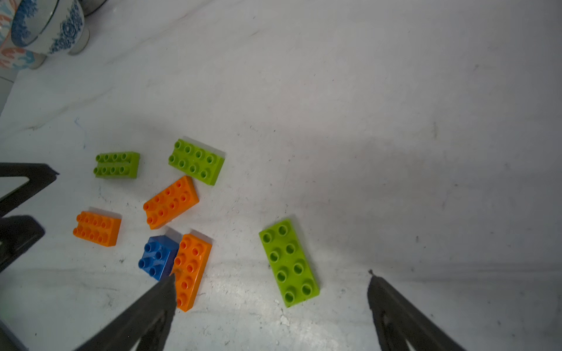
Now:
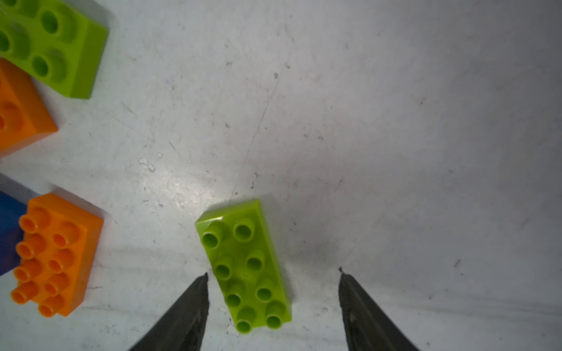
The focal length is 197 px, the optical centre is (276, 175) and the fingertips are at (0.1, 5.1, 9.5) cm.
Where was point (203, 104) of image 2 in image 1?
[260, 178]
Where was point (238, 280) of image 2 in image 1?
[284, 267]
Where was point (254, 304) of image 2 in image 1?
[293, 281]
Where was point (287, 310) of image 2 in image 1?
[314, 284]
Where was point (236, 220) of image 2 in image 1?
[278, 225]
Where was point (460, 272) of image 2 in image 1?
[422, 245]
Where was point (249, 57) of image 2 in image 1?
[278, 155]
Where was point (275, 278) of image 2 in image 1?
[303, 261]
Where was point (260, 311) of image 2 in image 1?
[298, 286]
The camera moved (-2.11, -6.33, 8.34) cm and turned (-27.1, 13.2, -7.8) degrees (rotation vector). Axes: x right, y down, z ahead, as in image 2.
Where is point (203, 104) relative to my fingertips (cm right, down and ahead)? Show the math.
Same point in image 1: (260, 178)
Lens distortion: small, but non-square pixels can throw off triangulation
Depth: about 8.8 cm
Right of the camera: about -3.3 cm
Down from the camera: about -3.0 cm
Offset = (right, down, depth) - fingertips = (-3.3, -3.0, 8.8) - (0.1, 5.1, 9.5) = (-3.4, -8.1, -0.7) cm
If I closed now, would that point be between the fingertips? no
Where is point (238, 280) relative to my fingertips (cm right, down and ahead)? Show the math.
Same point in image 1: (284, 267)
Lens distortion: small
Without the rotation = (284, 267) rotated by (27.1, -13.2, 7.8) degrees = (233, 166)
Disparity in y = 166 - 280 = -114 px
Pixels from centre = 166 - 175 = -9 px
Depth = (focal length * move down - pixels from centre * move ahead) / disparity = (197 * (-6.33) - (-9) * 8.34) / (-114) = (-1247.01 - (-75.06)) / (-114) = -1171.95 / (-114) = 10.3 cm
Right of the camera: about -1.9 cm
Down from the camera: about 5.1 cm
Offset = (right, down, depth) - fingertips = (-1.9, 5.1, 10.3) - (0.1, 5.1, 9.5) = (-2.0, 0.0, 0.8) cm
If I closed now, would that point be between the fingertips? maybe
